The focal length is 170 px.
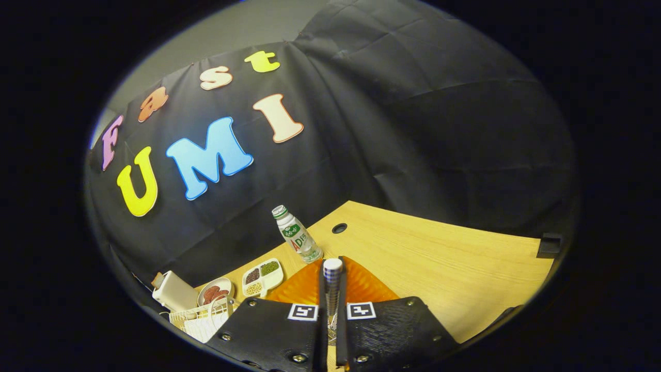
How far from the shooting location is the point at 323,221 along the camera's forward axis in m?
0.641

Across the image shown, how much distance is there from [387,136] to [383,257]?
2.049 feet

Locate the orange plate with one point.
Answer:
(304, 289)

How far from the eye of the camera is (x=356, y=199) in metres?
0.928

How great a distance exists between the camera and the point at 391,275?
28.1cm

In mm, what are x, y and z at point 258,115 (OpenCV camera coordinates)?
(-373, -434, 689)

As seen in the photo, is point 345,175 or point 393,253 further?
point 345,175

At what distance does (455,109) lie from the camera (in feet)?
1.371

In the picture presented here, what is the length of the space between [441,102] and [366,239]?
2.003 feet

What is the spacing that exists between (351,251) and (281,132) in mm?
681

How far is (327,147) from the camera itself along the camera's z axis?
2.788ft

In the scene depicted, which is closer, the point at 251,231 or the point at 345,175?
the point at 251,231

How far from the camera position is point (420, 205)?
77.7cm

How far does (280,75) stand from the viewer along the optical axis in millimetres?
734

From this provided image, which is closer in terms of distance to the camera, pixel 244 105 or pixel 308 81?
pixel 244 105

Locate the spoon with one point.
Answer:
[332,289]

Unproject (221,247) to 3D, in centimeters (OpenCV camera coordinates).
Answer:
(-48.9, 27.4, 58.0)

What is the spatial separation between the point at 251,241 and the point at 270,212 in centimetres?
17.6

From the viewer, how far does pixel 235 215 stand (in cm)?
62.8

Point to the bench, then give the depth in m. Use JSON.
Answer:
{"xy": [439, 264], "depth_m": 0.245}
